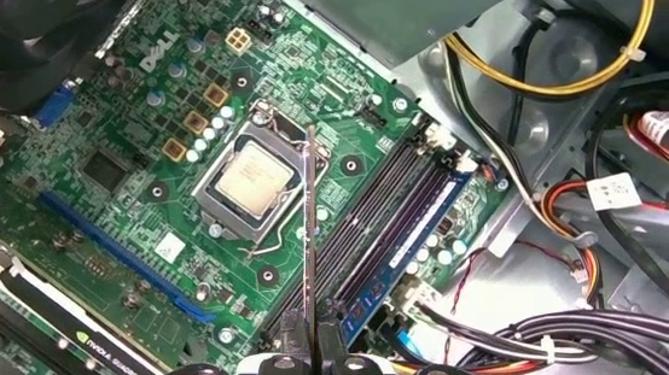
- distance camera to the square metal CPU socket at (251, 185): 25.6 centimeters
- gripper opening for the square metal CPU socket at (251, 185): 4.6 centimeters
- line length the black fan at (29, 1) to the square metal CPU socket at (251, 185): 13.8 centimeters
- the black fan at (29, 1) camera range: 15.6 centimeters
